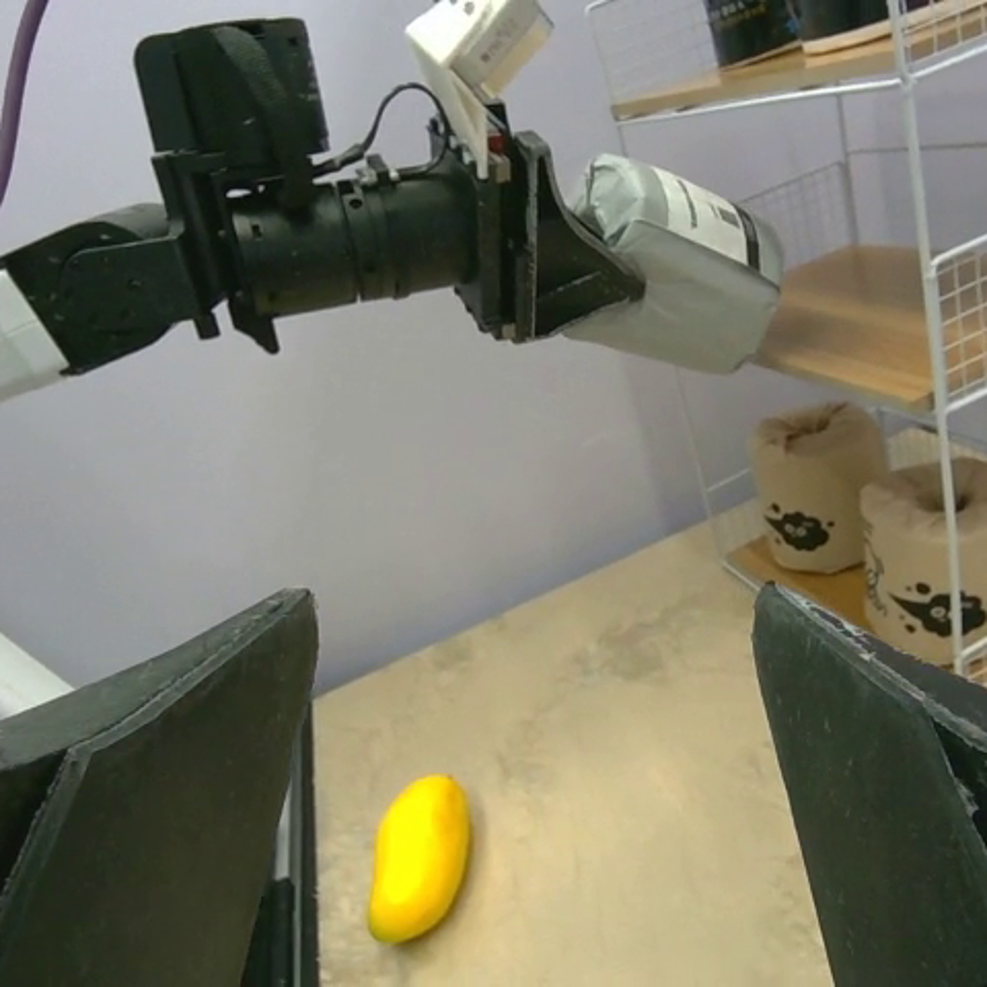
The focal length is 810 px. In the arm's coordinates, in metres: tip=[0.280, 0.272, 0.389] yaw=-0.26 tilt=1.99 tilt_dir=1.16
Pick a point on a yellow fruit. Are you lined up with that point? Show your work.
Yellow fruit: at (424, 833)
Spot straight below the gripper: below the picture
Gap right in the picture ≈ -0.180 m
Gap up in the picture ≈ 0.271 m
Picture right, in the arm's axes = (cos(yaw), sin(yaw)) = (cos(-0.26), sin(-0.26)) = (0.966, -0.257)
Picture up, in the arm's axes = (-sin(yaw), cos(yaw)) = (0.257, 0.966)
Move = gap right × picture right + gap up × picture up = -0.180 × (0.966, -0.257) + 0.271 × (0.257, 0.966) = (-0.104, 0.308) m
Goal = tip + move = (0.280, 0.272) + (-0.104, 0.308) = (0.176, 0.580) m
Distance to move = √((-0.104)² + 0.308²) = 0.325 m
Lined up (within 0.02 m)? 0.325 ≥ 0.02, so no
